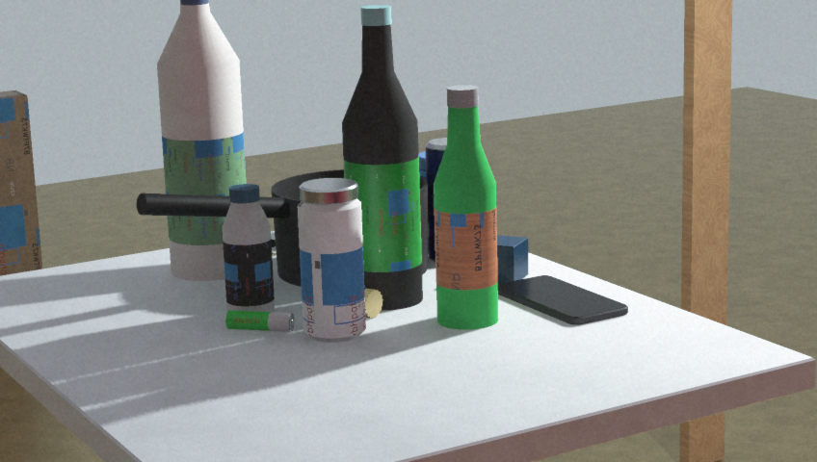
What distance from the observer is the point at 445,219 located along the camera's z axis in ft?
5.133

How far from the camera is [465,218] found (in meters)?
1.557

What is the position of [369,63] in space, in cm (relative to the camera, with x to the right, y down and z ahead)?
(-3.8, -16.5, 161.7)

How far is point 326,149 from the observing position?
6752 mm

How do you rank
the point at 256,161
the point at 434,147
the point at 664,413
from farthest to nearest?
the point at 256,161 → the point at 434,147 → the point at 664,413

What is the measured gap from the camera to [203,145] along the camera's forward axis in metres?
1.744

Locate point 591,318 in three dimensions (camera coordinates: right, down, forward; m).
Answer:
(0.177, 0.084, 1.591)

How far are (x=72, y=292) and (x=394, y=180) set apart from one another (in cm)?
38.6

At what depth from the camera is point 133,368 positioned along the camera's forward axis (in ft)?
4.930

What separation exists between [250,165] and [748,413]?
3.209 m

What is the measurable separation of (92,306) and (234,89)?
276mm

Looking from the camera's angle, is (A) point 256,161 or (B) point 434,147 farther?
(A) point 256,161

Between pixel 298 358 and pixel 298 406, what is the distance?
0.128 meters

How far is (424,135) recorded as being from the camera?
6.991 metres

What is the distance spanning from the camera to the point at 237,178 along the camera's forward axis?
5.819ft

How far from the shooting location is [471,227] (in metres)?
1.559

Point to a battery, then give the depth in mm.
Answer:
(260,320), 1591 mm

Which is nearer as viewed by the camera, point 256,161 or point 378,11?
point 378,11
